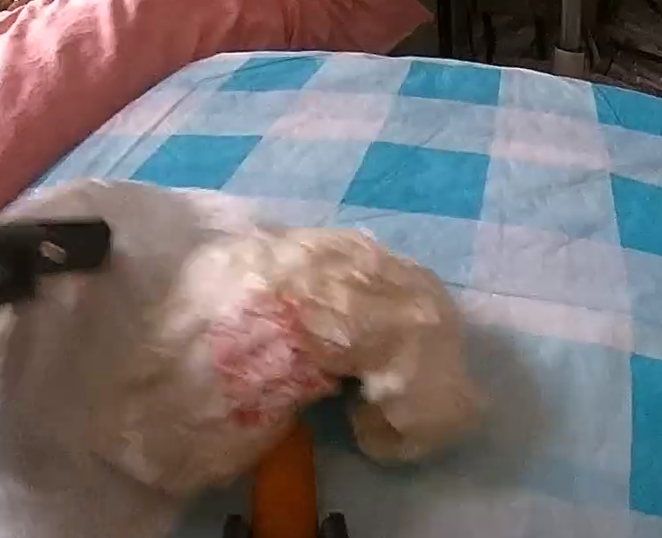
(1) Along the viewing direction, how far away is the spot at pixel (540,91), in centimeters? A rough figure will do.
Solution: 30 centimeters
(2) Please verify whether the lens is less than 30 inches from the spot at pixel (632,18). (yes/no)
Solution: no
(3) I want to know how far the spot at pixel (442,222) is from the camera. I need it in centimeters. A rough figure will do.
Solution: 21 centimeters
